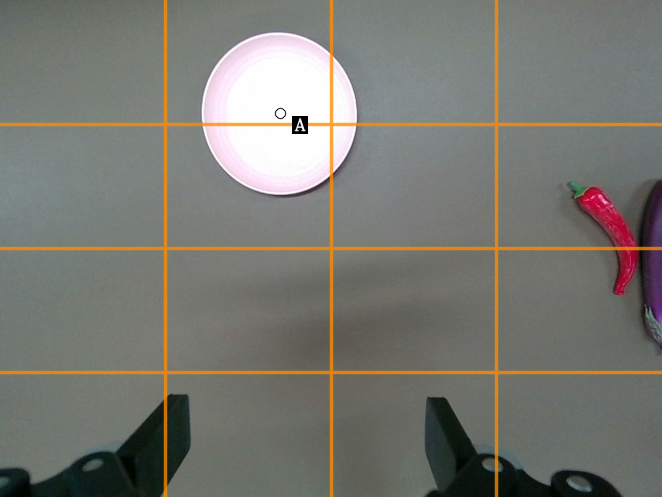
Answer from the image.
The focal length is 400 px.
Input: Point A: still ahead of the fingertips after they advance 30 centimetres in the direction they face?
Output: yes
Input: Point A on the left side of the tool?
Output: yes
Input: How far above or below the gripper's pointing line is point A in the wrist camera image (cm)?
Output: up 21.2 centimetres
